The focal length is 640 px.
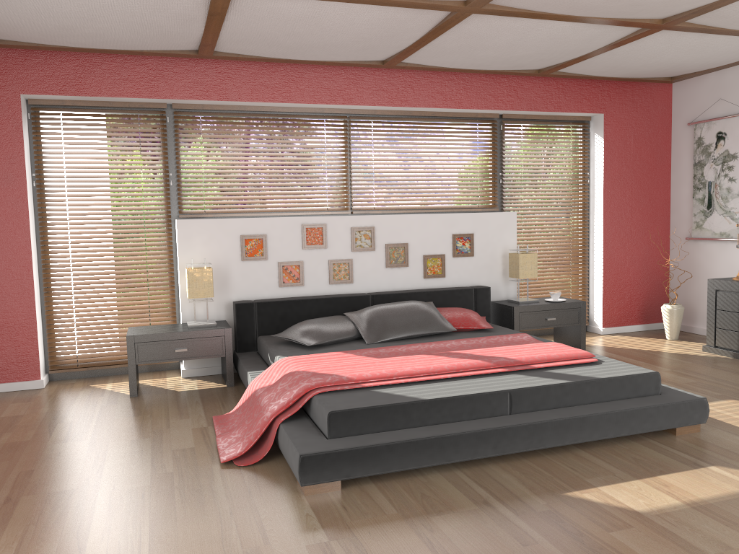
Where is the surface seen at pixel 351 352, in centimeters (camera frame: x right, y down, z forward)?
(-11, 47, 397)

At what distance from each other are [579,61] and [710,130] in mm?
1679

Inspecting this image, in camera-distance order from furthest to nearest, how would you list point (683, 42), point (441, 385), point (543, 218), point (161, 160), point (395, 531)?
point (543, 218) > point (161, 160) > point (683, 42) > point (441, 385) > point (395, 531)

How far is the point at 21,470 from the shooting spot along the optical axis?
10.1 feet

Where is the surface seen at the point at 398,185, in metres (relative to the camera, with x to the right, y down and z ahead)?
(0.25, -0.81, 5.67)

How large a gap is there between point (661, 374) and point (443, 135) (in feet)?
8.79

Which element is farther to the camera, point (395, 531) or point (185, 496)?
point (185, 496)

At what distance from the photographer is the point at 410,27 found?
4.03 m

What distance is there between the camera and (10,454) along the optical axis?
3.30m

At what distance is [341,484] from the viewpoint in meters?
2.82

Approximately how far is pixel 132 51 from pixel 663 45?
12.3 ft

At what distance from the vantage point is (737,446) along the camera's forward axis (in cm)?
315

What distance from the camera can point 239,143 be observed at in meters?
5.22

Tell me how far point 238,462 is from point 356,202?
2.96m

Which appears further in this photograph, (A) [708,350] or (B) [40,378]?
(A) [708,350]

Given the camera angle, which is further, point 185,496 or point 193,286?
point 193,286

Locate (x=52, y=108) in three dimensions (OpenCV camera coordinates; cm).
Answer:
(-234, -124, 472)

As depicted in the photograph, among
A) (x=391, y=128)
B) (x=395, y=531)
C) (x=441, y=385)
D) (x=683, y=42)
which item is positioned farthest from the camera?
(x=391, y=128)

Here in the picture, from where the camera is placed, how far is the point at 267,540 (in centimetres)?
234

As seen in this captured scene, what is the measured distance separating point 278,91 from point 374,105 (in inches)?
31.6

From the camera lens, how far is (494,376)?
3.42 m

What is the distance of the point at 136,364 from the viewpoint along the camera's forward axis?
439 cm

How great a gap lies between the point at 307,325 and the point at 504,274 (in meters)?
2.09
